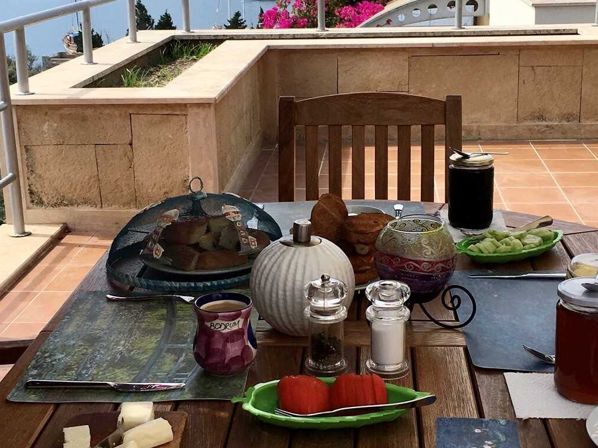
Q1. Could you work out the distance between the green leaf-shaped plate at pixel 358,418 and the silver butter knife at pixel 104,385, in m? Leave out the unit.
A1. 0.34

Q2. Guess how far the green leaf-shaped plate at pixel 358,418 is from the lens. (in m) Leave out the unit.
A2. 1.52

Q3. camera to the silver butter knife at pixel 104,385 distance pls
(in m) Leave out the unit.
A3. 1.65

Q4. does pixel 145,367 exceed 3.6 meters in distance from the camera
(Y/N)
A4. N.

